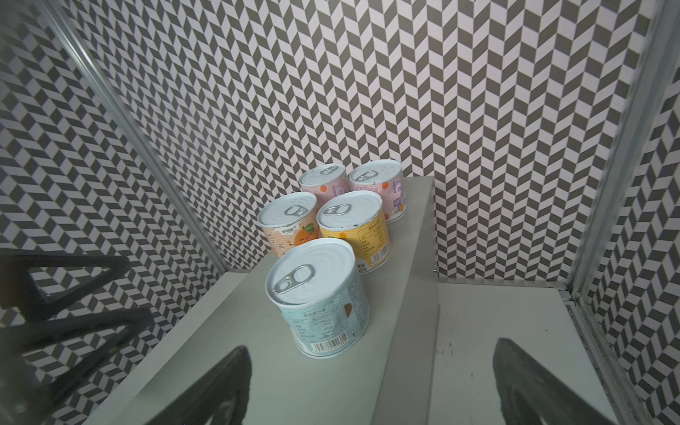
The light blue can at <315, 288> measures 62 mm across.
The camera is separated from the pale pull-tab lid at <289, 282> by 186 mm.
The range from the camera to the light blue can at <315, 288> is 175 mm.
